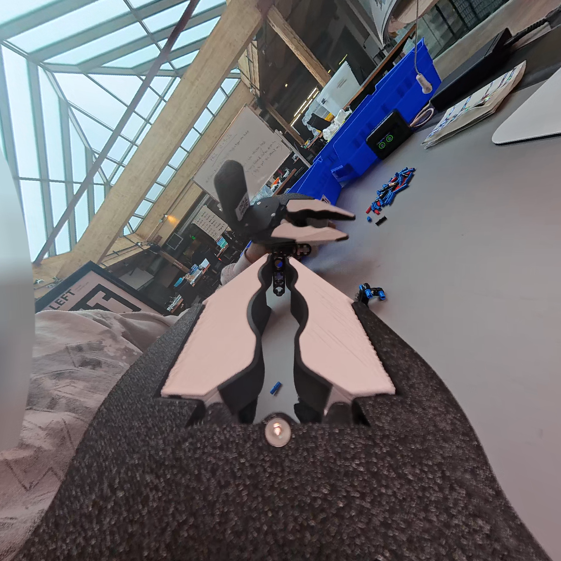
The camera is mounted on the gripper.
Q: How far away from the viewer does the spot at pixel <253, 226> sit? Round it.
A: roughly 35 centimeters
Q: Compute the norm of the vector from the spot at pixel <189, 126> to the spot at pixel <373, 10>. Round it.
A: roughly 562 centimeters
Q: depth of the spot at pixel <409, 99>
Round it.
A: roughly 54 centimeters
Q: How far back from the lens is the spot at pixel <214, 88>? Round it.
A: roughly 459 centimeters
Q: how far away is the spot at pixel <373, 10> from the camera in this shot
Round it.
A: roughly 29 centimeters
Q: Tell me the distance from the viewpoint to the spot at pixel <189, 126>. Round it.
A: roughly 476 centimeters
Q: Find the depth of the spot at pixel <285, 147>. Round it.
A: roughly 238 centimeters
